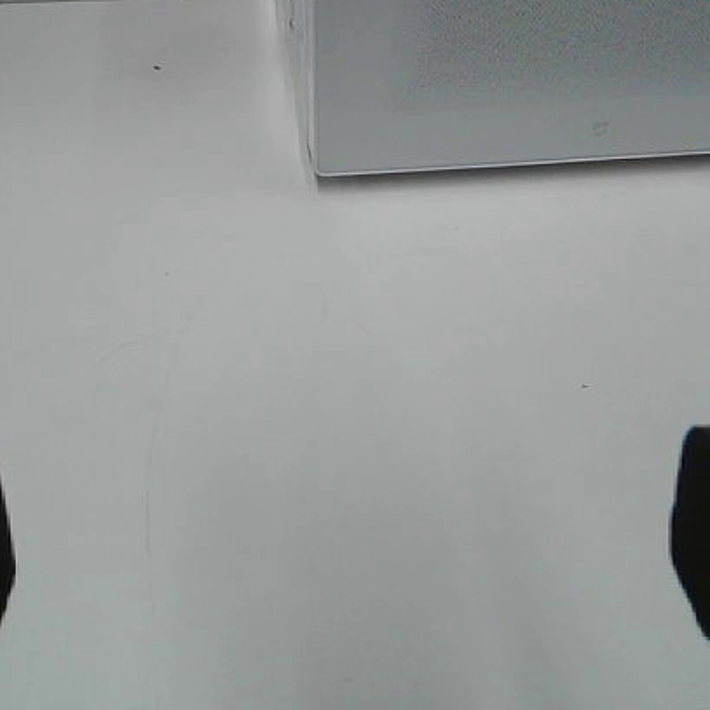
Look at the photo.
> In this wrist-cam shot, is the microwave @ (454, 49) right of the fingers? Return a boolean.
True
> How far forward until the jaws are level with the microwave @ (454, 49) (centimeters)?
40.0 cm.
